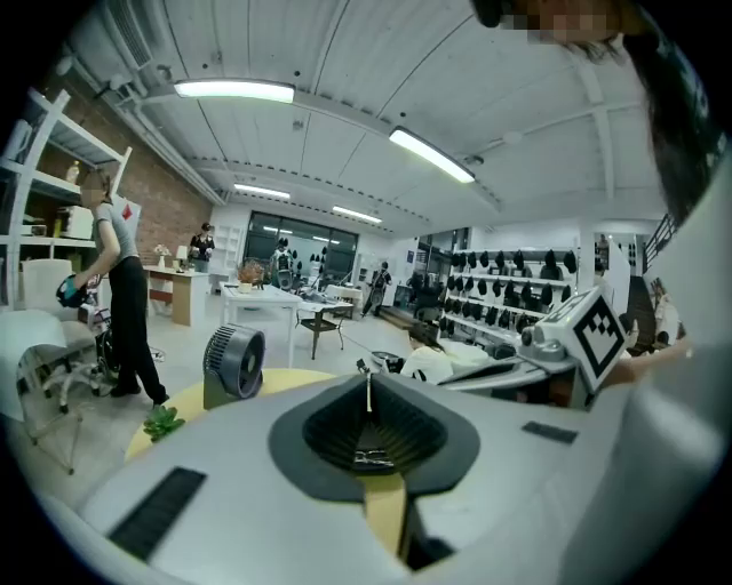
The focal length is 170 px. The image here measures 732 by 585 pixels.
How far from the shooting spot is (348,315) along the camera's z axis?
4.297 m

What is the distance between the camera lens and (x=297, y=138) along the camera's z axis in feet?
6.271

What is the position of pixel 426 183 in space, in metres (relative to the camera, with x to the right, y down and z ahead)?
(1.034, -1.849, 2.632)

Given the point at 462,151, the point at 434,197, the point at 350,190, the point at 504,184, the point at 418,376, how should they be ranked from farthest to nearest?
the point at 350,190
the point at 434,197
the point at 504,184
the point at 462,151
the point at 418,376

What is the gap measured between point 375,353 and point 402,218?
3399mm

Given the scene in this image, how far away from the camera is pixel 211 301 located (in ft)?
10.071

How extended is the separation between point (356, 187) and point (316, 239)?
1759 millimetres

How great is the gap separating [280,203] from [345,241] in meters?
2.041

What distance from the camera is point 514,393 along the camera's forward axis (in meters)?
0.099

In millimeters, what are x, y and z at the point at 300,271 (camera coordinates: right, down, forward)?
(-1750, -482, 4375)

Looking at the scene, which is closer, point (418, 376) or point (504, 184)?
point (418, 376)

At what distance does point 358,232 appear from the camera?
15.362 ft

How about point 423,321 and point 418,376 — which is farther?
point 423,321

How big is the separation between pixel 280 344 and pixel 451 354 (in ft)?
7.521

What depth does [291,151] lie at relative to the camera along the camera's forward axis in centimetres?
220.9

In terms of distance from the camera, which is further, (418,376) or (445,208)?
(445,208)

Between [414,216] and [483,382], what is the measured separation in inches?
179.45

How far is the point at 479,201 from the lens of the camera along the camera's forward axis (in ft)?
8.705

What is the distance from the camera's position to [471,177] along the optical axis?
170.0cm

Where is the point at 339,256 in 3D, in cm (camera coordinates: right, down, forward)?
(-74.0, -89.7, 457.9)

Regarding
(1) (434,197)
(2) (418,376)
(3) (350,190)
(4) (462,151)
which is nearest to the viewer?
(2) (418,376)

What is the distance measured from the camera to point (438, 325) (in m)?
3.231

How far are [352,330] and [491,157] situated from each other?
3565 millimetres
